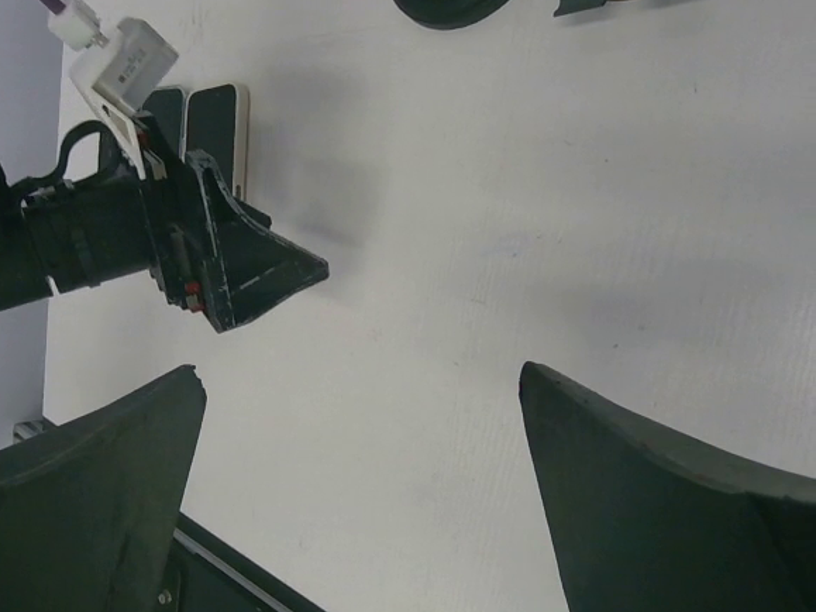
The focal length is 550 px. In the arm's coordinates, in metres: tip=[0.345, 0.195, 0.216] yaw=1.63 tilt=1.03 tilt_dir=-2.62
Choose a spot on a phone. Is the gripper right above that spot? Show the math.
Phone: at (219, 109)
Going straight down, the gripper lands at: (578, 338)
Gap right in the image ≈ -0.294 m
Gap up in the image ≈ 0.189 m
Image right, in the arm's axes = (cos(yaw), sin(yaw)) = (cos(1.63), sin(1.63)) = (-0.059, 0.998)
Image up, in the arm's axes = (-sin(yaw), cos(yaw)) = (-0.998, -0.059)
Move = gap right * image right + gap up * image up = -0.294 * (-0.059, 0.998) + 0.189 * (-0.998, -0.059) = (-0.171, -0.305) m
New position = tip + move = (0.345, 0.195) + (-0.171, -0.305) = (0.174, -0.110) m
Length of the move = sqrt((-0.171)^2 + (-0.305)^2) = 0.350 m
Lined up (within 0.02 m)? 0.350 >= 0.02, so no
